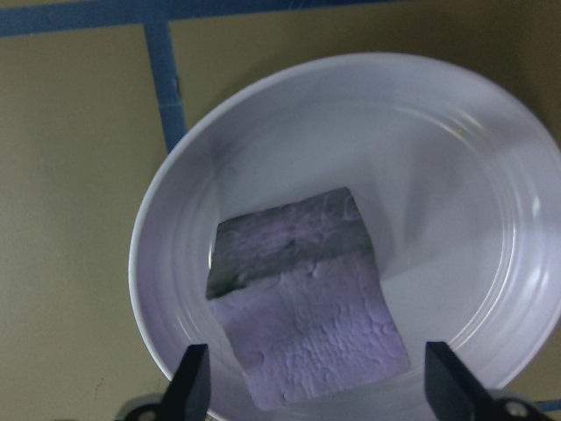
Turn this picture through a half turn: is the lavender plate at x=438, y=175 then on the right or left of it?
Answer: Left
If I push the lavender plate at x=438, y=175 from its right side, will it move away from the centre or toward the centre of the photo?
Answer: Toward the centre
